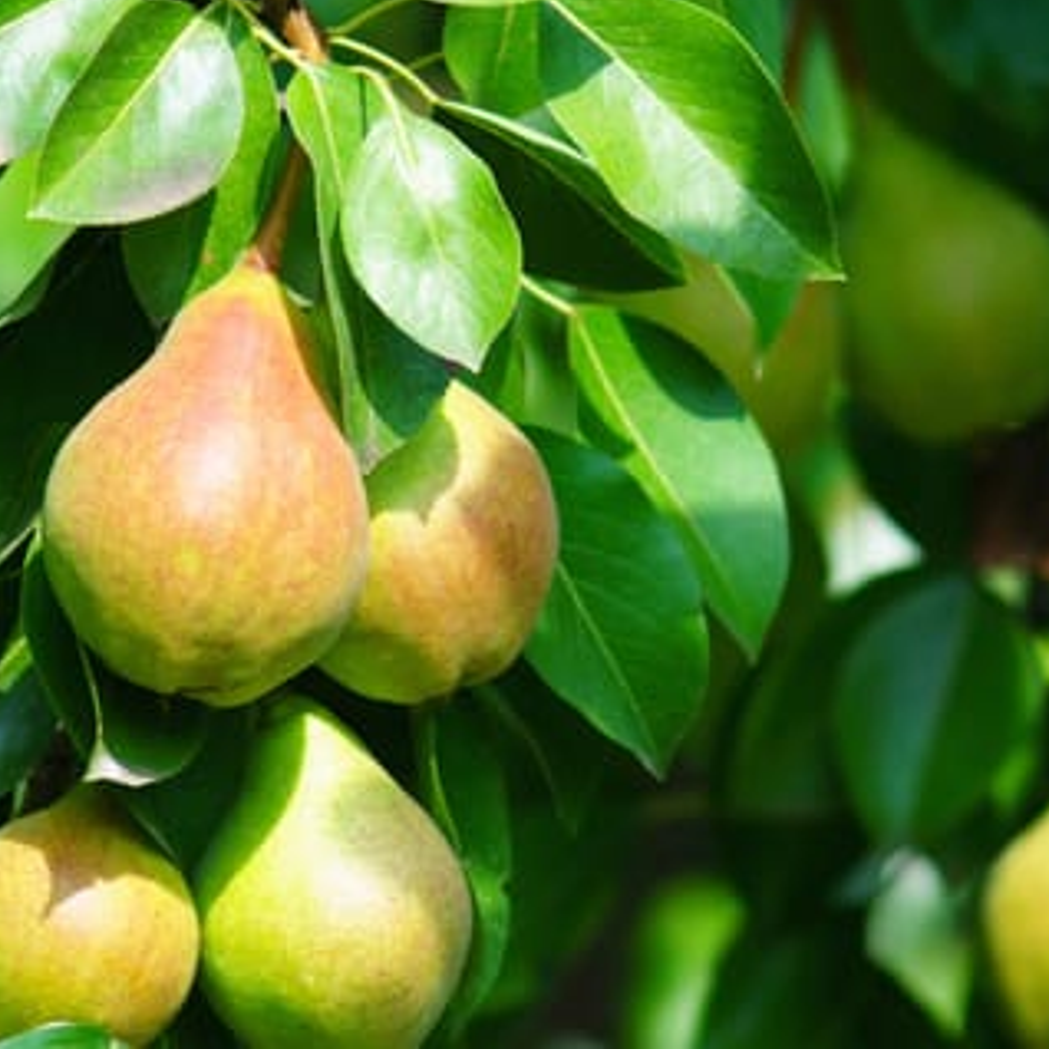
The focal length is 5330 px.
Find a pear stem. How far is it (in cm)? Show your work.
Position in the image: (278, 212)
Edge pixels: (262, 268), (301, 146)
Apparent size = √((301 - 262)² + (268 - 146)²) = 128 px
True size ≈ 2.7 cm
Depth = focal length × true size / apparent size = 5330 × 2.7 / 128 = 112.4 cm
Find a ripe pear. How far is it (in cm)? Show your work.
Position in the image: (209, 506)
Edge pixels: (186, 694), (245, 262)
Apparent size = √((245 - 186)² + (694 - 262)²) = 436 px
True size ≈ 8.6 cm
Depth = focal length × true size / apparent size = 5330 × 8.6 / 436 = 105.1 cm
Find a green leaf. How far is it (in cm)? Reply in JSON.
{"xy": [11, 433], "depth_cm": 115.7}
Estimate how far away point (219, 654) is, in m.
1.050
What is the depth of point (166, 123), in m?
1.089
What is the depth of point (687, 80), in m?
1.146
